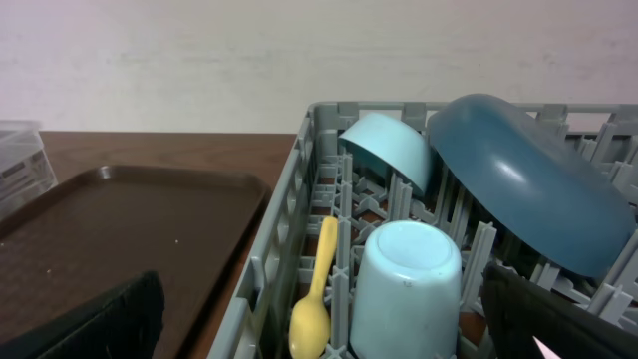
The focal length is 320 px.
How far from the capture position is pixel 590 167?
0.304 meters

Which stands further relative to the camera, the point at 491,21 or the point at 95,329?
the point at 491,21

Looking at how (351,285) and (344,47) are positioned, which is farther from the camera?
(344,47)

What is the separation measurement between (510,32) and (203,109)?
0.546m

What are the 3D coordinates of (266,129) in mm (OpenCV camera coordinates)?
(-96, -95, 629)

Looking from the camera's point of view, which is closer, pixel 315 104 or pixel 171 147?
pixel 315 104

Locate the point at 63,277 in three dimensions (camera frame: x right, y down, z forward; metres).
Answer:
(-0.253, 0.100, 0.321)

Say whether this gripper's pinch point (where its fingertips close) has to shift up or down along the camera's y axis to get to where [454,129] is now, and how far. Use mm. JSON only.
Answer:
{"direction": "up", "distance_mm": 77}

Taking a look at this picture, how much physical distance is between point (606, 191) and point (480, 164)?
0.115 metres

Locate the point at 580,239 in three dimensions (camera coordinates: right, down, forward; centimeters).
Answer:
(19.1, 4.5, 23.1)

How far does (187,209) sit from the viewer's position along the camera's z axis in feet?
1.379

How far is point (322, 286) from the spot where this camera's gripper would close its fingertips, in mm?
192

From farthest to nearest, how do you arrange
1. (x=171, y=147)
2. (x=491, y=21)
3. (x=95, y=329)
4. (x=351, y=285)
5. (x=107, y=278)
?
(x=171, y=147) → (x=491, y=21) → (x=107, y=278) → (x=351, y=285) → (x=95, y=329)

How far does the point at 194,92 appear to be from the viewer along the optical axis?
0.607 meters

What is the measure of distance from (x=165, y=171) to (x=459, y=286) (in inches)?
17.61

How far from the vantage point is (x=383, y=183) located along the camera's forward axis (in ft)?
1.411

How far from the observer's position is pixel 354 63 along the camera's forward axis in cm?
55.3

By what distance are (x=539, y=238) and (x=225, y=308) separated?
0.258 metres

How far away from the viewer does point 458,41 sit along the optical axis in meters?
0.521

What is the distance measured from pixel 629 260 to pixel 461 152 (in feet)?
0.469

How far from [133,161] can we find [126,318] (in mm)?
543

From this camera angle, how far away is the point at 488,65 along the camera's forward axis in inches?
20.99

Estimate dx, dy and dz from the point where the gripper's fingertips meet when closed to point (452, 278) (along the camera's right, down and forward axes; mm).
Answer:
(76, 21, 84)

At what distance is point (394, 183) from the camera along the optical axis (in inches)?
13.46

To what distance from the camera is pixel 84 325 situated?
64 mm

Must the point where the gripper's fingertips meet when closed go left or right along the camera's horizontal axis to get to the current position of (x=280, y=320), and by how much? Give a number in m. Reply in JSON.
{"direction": "left", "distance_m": 0.027}

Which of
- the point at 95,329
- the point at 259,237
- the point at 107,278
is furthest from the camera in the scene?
the point at 107,278
